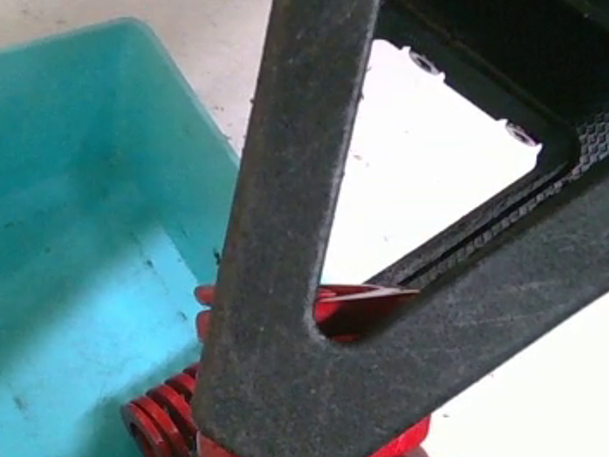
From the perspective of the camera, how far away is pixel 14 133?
243 millimetres

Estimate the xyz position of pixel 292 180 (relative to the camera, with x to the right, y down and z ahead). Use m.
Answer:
(-0.001, -0.005, 0.064)

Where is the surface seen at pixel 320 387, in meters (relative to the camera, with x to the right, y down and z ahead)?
(0.002, 0.016, 0.066)

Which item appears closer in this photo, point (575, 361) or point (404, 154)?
point (575, 361)

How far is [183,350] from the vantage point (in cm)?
25.3

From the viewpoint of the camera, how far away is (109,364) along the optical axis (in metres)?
0.243

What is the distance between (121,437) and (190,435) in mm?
36

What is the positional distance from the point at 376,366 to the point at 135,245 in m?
0.217

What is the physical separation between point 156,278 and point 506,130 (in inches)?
8.50

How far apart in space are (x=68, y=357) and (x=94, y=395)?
0.017 m

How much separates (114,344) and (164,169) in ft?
0.221

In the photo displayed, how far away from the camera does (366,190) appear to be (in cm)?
32.3

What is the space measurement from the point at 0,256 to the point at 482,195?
22.6 centimetres

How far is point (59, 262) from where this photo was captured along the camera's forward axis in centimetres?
25.7

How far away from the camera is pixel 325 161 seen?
6.4 cm

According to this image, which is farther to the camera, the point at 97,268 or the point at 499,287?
the point at 97,268

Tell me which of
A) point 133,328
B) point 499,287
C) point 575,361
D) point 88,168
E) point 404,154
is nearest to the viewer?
point 499,287

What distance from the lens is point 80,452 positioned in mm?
225

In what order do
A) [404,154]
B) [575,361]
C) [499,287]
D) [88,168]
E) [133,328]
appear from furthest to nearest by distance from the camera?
[404,154] > [575,361] > [88,168] > [133,328] > [499,287]

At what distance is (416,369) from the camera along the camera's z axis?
0.211ft

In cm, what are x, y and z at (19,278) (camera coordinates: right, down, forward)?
(-10.5, 1.9, 25.0)

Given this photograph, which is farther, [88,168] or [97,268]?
[88,168]

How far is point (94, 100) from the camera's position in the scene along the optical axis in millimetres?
254
